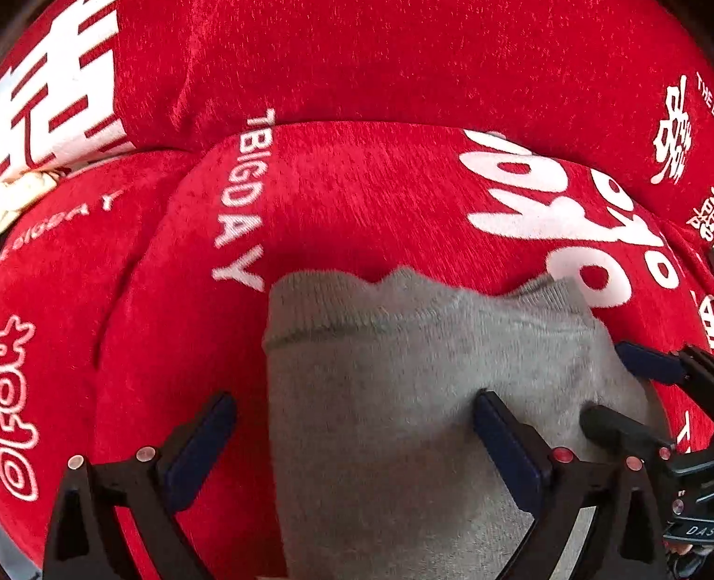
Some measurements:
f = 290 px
Depth check: which is nearer the camera, the red sofa seat cushion at (352, 197) or the surface at (229, 483)?
=> the surface at (229, 483)
Give me the direct distance from the red sofa seat cushion at (352, 197) to the grey knitted garment at (398, 389).
=> about 14.7 cm
What distance is the grey knitted garment at (398, 389) from the camera at?
=> about 9.2 cm
Along the camera's viewing axis, how much farther is the surface at (562, 286) than the surface at (569, 450)?
=> about 7.2 cm
